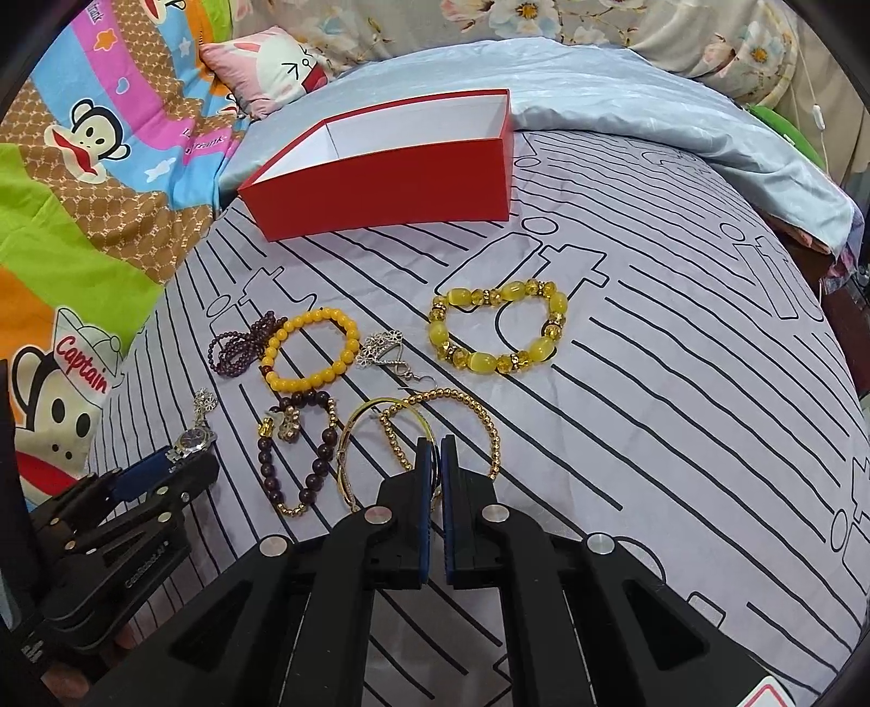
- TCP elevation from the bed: 1.6cm
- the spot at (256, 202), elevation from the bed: 4.8cm
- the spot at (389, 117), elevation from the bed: 4.2cm
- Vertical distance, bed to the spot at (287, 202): 3.9cm
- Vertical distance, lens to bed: 14.3cm
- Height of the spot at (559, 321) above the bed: 0.0cm
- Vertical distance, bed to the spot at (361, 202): 2.3cm
